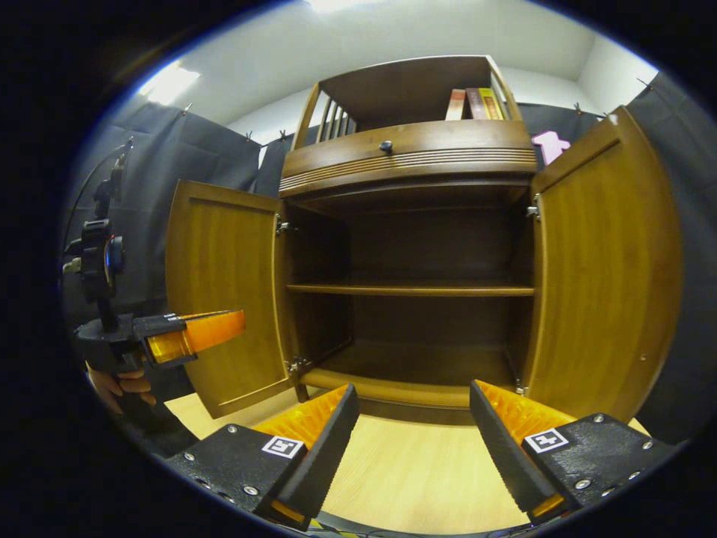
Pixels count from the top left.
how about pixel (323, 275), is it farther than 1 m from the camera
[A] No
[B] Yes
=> A
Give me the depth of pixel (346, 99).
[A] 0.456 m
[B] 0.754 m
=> B
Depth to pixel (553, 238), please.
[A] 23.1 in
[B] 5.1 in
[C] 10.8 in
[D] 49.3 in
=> C
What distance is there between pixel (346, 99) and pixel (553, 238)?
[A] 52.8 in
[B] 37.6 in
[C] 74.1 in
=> B
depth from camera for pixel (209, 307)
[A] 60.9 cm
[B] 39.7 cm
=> B
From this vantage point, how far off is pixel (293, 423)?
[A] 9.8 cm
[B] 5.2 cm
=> A
